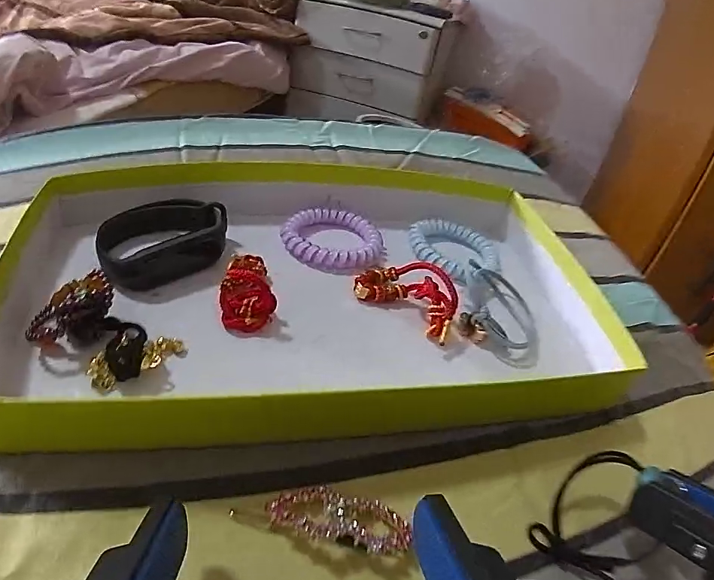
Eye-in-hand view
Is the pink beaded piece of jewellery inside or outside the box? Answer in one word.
Outside
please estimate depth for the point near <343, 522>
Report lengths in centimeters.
Close to 13.4 centimetres.
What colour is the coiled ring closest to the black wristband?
It is light purple.
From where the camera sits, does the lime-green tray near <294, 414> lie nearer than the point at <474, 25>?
Yep
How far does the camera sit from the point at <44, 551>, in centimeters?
Around 10.0 centimetres.
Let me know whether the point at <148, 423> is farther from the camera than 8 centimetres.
Yep
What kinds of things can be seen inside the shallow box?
The box holds a black wristband, coil hair ties or bracelets, red cord pieces, a thin grey-blue band and some dark and gold beaded jewellery.
